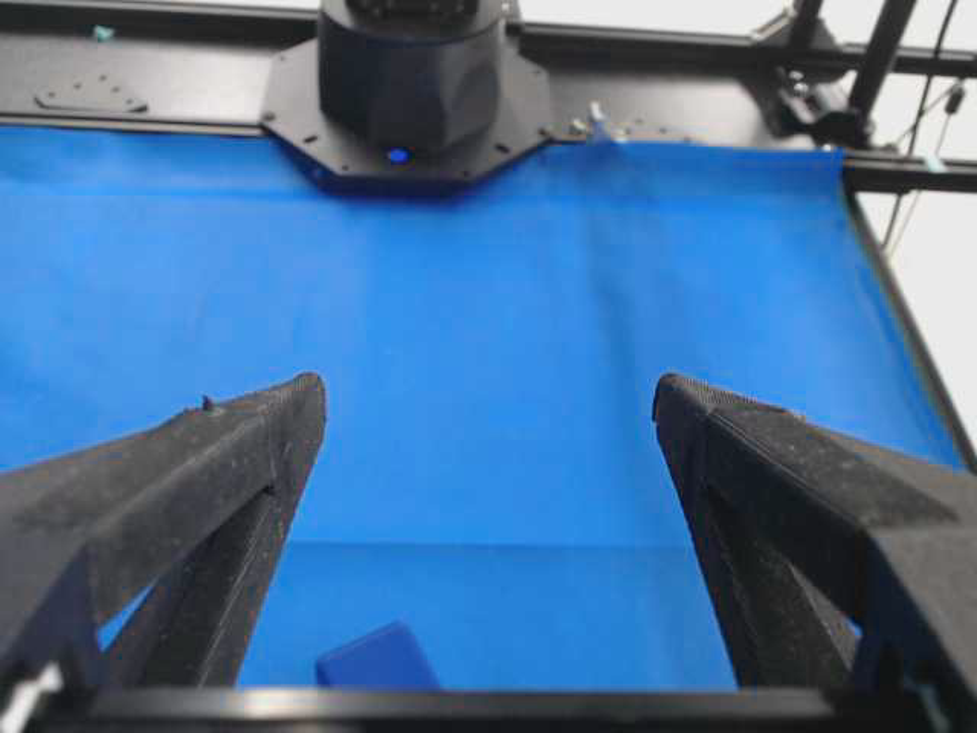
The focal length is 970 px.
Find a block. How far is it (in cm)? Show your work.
Location: (377, 661)
Edge pixels: (321, 655), (425, 655)
Size in pixels = 425 − 321 = 104 px
Actual size ≈ 4.1 cm
Distance from the camera = focal length × actual size ÷ size in pixels = 970 × 4.1 ÷ 104 = 38.2 cm
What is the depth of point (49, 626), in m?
0.089
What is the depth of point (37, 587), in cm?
8.9
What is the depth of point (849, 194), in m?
0.662
